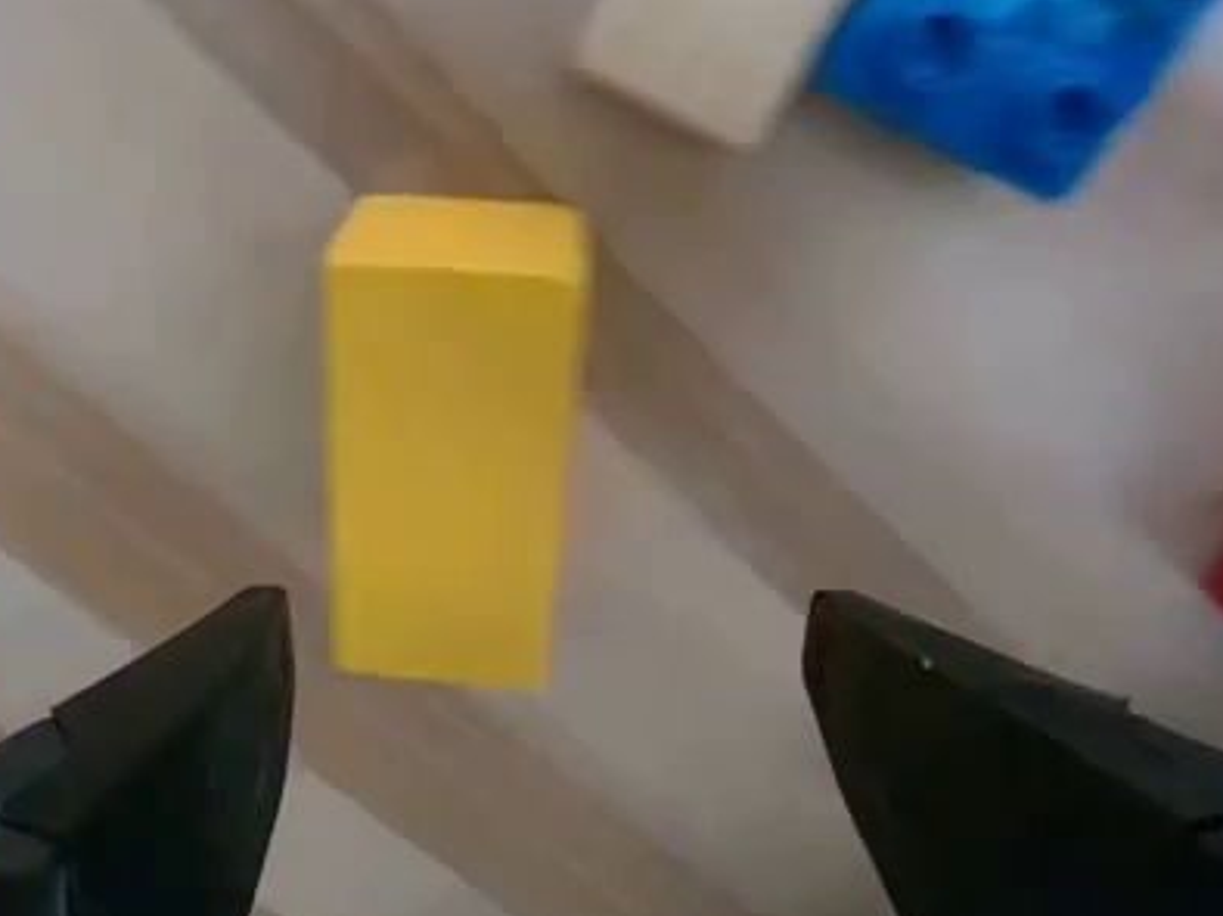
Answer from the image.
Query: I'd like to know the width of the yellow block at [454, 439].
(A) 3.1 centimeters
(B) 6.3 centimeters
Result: A
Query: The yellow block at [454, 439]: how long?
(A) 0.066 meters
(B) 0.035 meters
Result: A
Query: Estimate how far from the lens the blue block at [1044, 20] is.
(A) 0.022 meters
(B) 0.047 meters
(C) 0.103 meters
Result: C
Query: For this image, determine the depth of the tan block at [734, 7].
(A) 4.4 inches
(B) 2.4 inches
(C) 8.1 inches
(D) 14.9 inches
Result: A
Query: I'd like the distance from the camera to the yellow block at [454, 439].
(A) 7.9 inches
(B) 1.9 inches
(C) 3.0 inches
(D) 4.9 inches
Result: D
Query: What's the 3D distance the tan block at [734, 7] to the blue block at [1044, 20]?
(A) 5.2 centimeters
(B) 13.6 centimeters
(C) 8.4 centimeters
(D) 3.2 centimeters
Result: D
